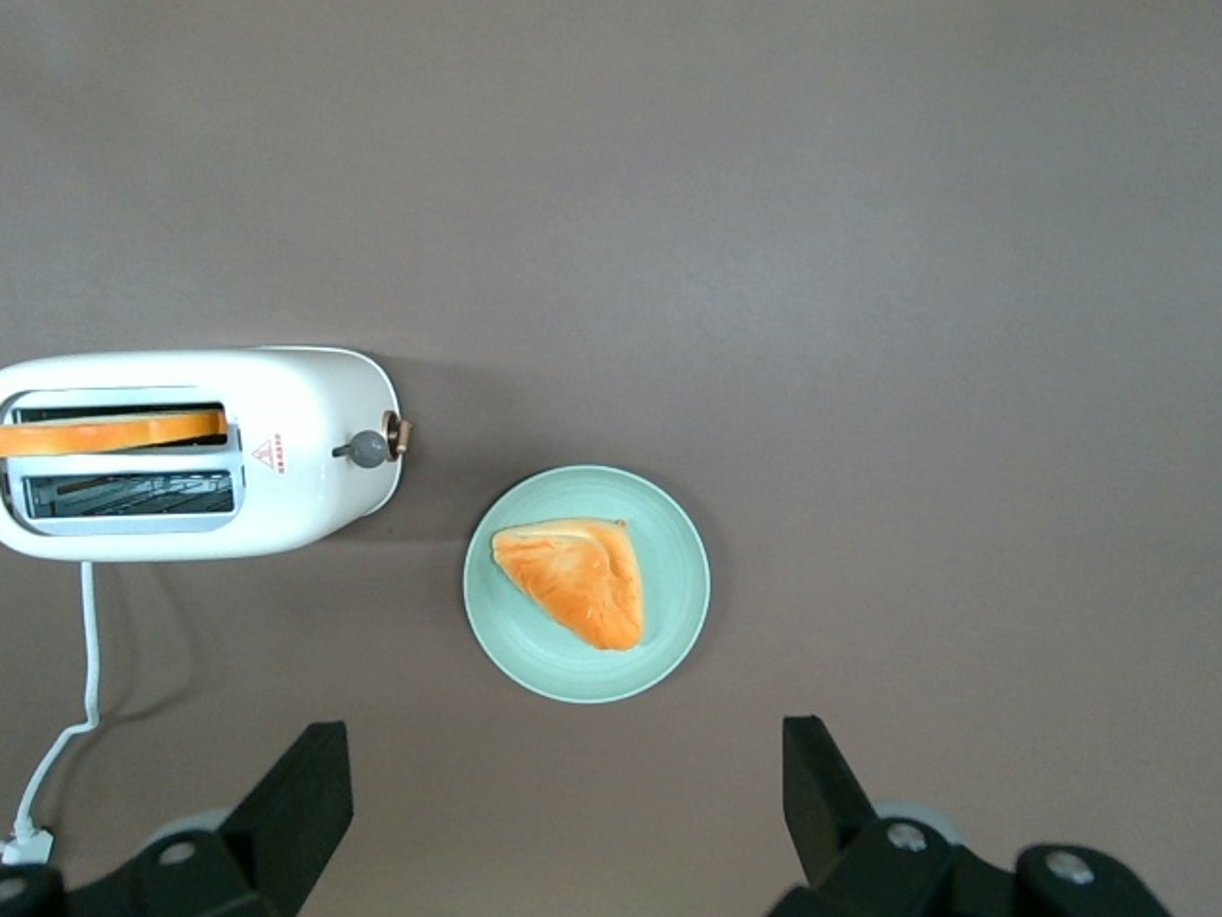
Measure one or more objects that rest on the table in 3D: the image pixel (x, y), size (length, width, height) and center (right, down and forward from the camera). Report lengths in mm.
light green plate: [537, 654], [196, 192, 17], [-21, 104, 608] mm

